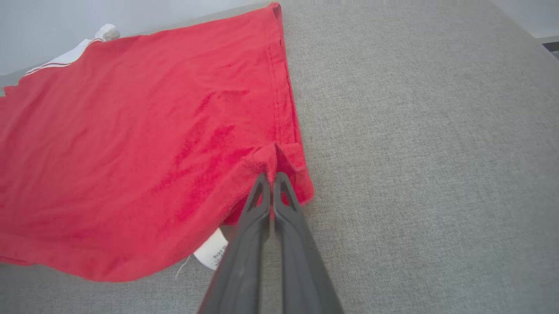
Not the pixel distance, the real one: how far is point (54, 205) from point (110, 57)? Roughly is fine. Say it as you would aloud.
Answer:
Twenty-one centimetres.
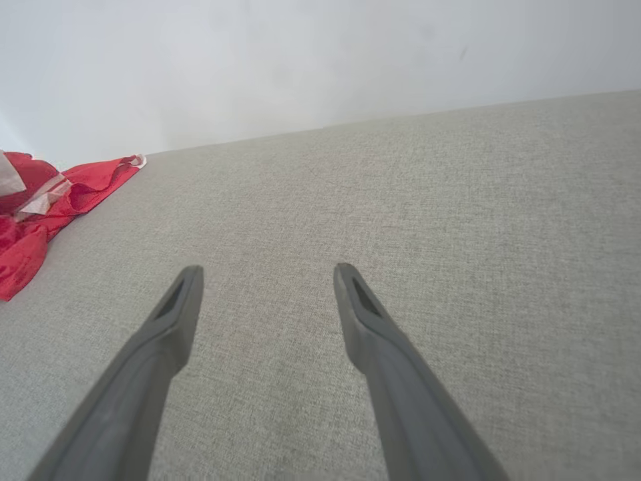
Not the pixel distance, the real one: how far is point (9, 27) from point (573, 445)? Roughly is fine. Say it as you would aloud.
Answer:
One hundred seven centimetres.
